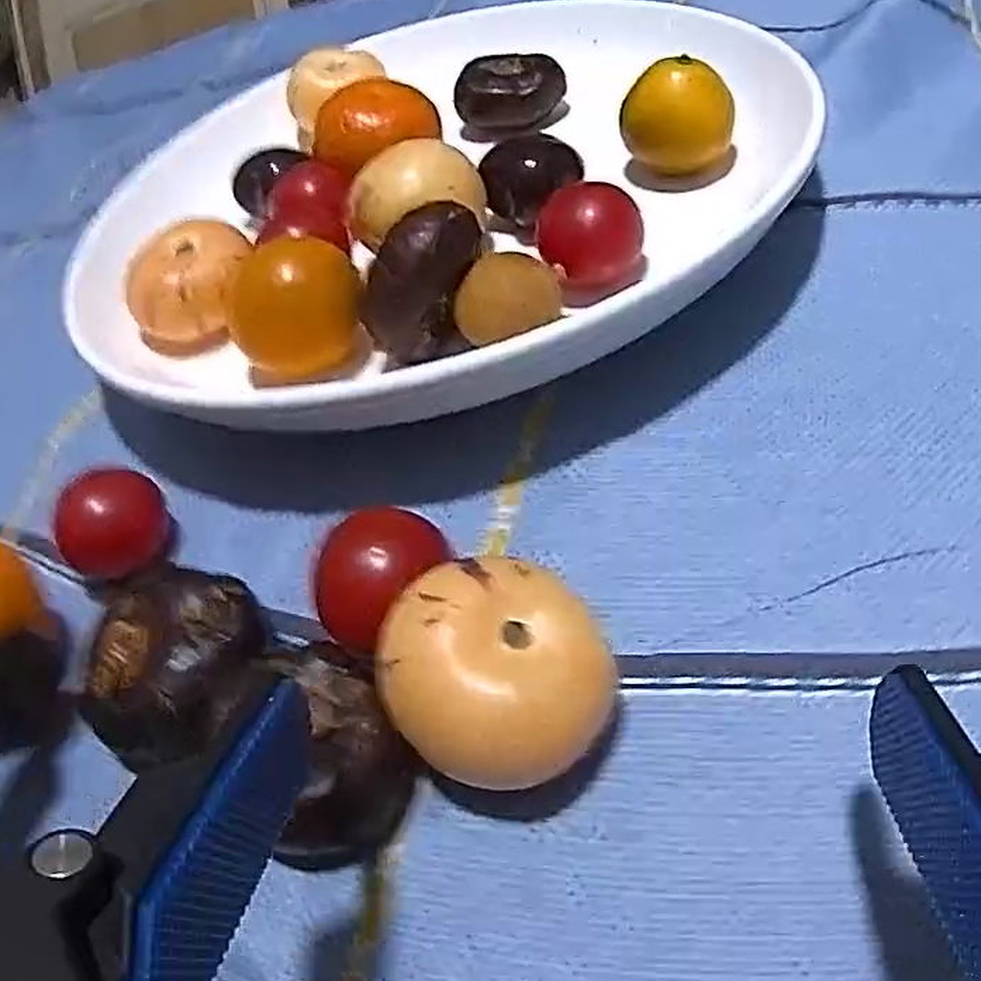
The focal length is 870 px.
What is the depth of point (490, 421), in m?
0.218
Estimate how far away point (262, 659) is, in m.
0.155
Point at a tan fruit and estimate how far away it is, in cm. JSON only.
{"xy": [498, 676], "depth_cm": 13.6}
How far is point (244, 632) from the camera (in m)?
0.161
